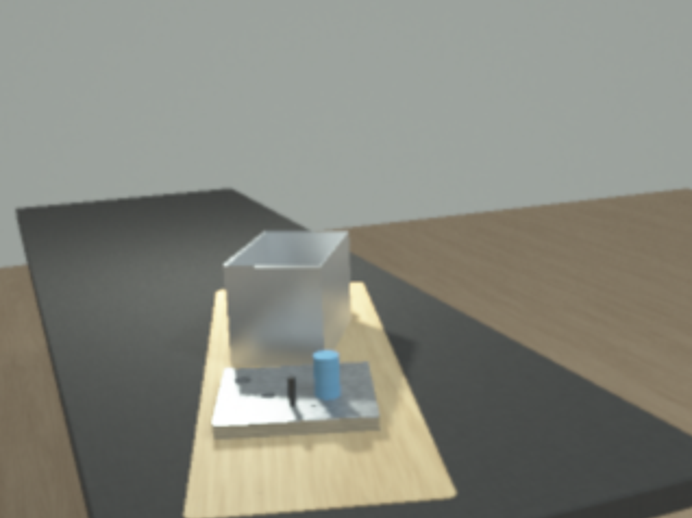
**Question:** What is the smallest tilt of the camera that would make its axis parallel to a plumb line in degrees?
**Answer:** 76 deg

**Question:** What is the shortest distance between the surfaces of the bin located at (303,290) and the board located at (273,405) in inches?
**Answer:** 1 inch

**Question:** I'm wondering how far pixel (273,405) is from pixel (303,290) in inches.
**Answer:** 6 inches

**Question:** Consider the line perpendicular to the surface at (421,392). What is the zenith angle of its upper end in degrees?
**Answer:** 1 deg

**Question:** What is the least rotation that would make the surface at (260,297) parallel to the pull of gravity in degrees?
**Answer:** 0 deg

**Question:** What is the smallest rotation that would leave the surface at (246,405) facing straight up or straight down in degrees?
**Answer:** 0 deg

